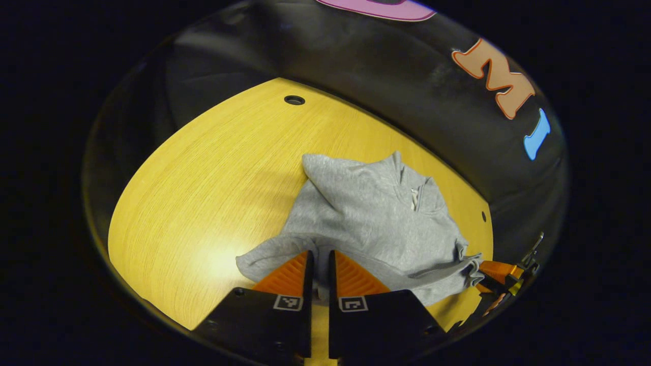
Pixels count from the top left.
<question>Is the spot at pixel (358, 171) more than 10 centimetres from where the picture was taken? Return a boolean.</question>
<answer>True</answer>
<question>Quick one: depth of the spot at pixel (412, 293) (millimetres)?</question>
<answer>62 millimetres from the camera.</answer>
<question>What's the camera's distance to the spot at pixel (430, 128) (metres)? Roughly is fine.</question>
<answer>Its depth is about 0.36 metres.</answer>
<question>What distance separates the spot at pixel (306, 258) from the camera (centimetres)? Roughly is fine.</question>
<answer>Depth: 12 centimetres.</answer>
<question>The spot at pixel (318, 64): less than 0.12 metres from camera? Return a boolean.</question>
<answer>False</answer>
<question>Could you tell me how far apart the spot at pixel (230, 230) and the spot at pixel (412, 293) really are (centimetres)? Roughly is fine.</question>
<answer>It comes to 20 centimetres.</answer>
